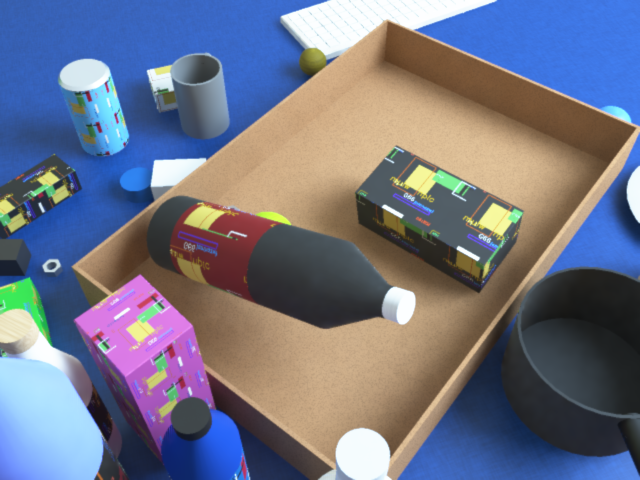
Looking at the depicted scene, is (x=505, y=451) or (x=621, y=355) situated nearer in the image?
(x=505, y=451)

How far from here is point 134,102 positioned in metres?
1.043

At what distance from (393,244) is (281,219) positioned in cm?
15.1

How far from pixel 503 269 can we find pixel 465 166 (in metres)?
0.178

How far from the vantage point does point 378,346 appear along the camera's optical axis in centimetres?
77.0

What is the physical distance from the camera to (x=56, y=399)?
0.466 metres

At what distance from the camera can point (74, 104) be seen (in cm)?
89.5

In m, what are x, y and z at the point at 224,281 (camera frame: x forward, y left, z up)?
(0.703, 0.097, -0.042)

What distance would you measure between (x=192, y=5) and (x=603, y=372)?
0.895 m

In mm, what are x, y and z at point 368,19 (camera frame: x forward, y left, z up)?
(1153, -81, 369)

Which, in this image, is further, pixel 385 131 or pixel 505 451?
pixel 385 131

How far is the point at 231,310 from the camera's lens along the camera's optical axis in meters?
0.802

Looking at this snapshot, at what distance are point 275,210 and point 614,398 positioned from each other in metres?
0.456

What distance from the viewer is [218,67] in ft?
3.136

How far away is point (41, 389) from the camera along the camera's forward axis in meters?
0.457

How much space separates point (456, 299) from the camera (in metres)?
0.809

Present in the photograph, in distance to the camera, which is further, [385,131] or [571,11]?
[571,11]
